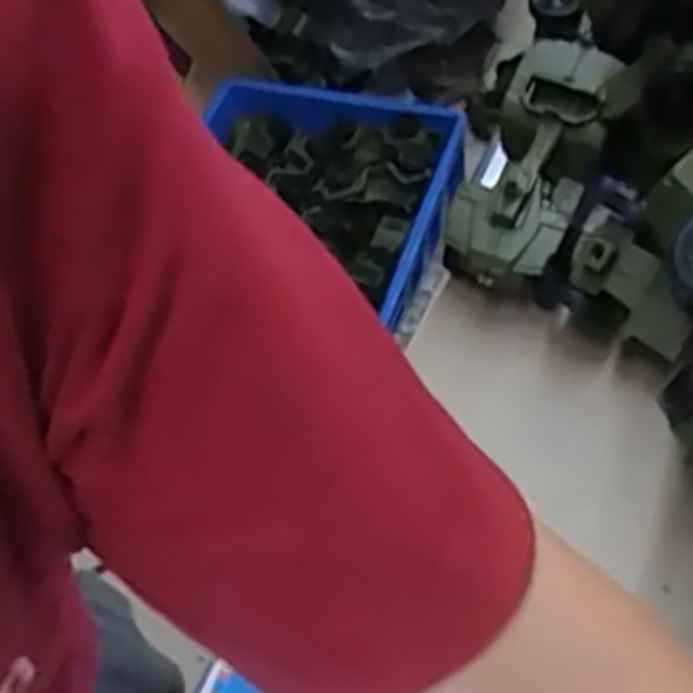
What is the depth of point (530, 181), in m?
0.66
